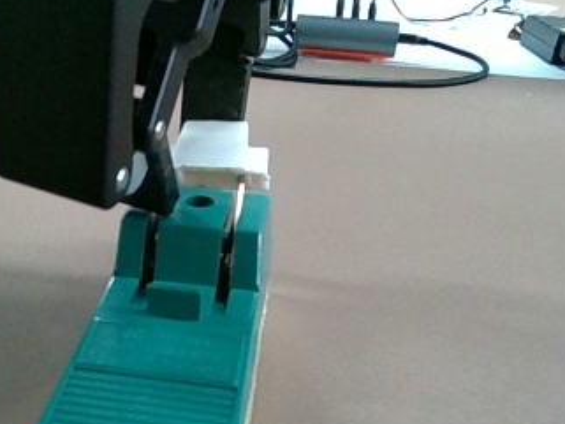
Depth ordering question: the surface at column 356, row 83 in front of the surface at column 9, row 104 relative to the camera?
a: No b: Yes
a
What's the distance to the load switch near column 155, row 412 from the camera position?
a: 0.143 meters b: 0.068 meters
a
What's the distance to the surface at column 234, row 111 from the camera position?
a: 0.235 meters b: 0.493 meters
a
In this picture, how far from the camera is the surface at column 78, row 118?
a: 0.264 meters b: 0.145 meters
b
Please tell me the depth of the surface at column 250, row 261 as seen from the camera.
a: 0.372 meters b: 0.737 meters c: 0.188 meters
c
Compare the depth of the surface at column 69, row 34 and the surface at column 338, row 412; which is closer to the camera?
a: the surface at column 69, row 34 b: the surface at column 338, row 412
a
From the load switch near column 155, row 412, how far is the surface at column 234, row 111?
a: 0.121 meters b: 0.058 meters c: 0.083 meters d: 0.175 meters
a
